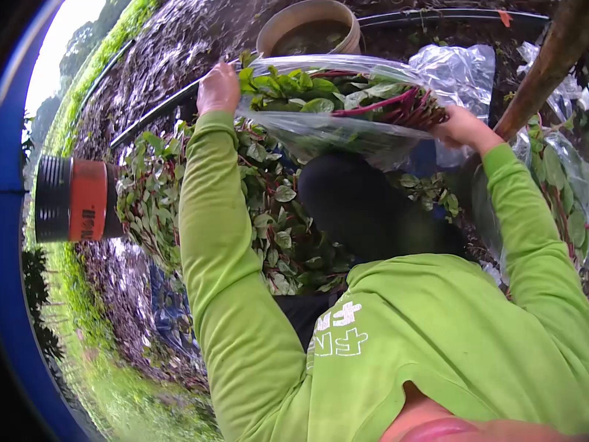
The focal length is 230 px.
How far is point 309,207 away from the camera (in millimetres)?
478

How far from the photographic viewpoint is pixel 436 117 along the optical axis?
12.23 inches

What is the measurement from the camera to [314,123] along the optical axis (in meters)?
0.364

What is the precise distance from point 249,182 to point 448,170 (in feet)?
2.389

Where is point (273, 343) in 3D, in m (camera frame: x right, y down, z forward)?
(-0.026, 0.129, 0.215)

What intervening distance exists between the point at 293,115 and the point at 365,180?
1.100ft

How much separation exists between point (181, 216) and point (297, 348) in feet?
0.712

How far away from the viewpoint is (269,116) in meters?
0.375

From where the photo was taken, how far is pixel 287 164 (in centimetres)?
88.1

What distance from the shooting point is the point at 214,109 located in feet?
0.949

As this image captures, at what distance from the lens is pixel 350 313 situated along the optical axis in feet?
0.839

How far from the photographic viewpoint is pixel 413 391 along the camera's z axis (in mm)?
115

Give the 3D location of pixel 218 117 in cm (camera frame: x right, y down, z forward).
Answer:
(-11.4, -14.6, 28.9)

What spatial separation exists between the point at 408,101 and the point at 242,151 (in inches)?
25.74

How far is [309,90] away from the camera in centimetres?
40.6

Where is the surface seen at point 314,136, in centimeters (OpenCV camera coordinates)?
(3.3, -15.5, 39.2)

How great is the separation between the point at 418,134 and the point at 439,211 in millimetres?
461

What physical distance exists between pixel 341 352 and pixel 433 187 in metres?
0.718
